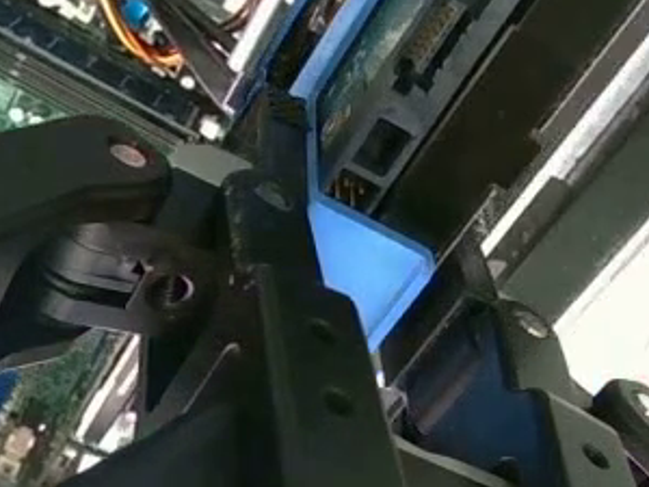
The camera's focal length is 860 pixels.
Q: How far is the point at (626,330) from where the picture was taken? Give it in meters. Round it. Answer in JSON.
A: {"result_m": 0.44}
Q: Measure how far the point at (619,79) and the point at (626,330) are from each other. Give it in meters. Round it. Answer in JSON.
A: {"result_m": 0.26}
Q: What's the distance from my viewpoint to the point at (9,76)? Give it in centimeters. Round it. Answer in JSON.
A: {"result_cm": 36}
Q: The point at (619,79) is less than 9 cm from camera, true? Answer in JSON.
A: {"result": false}
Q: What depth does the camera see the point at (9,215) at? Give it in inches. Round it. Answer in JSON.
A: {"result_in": 3}
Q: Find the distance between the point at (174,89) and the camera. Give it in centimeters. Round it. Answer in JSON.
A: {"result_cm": 35}
